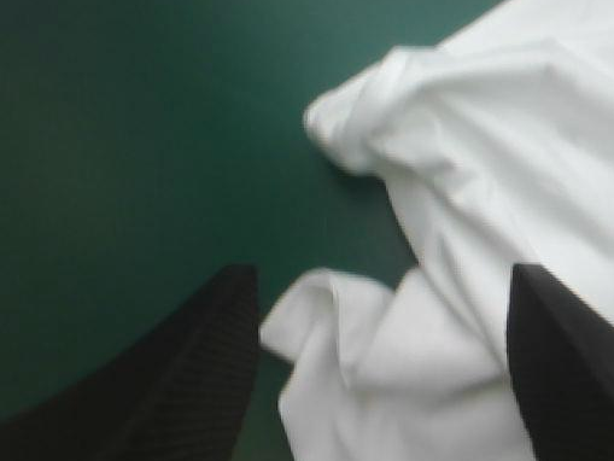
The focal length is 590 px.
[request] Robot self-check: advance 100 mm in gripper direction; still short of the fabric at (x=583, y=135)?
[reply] yes
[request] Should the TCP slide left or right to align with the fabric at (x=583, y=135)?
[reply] right
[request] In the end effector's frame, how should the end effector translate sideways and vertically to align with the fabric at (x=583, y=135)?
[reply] 93 mm to the right and 20 mm down
